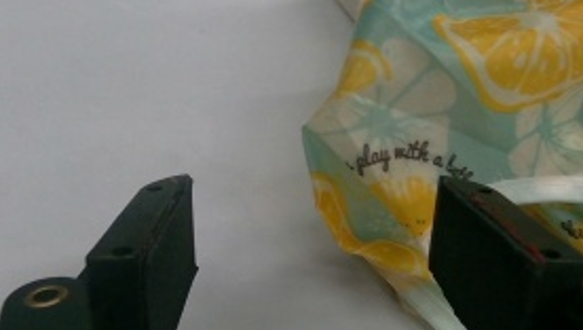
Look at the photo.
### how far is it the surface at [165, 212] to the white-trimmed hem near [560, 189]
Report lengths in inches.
4.4 inches

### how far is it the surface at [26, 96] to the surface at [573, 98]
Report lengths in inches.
7.4 inches

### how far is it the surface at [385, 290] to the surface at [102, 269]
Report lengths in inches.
4.1 inches

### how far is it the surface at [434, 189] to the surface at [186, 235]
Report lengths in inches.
2.7 inches

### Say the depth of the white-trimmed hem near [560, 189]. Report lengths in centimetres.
13.3 centimetres

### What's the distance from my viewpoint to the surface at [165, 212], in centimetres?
8.3 centimetres

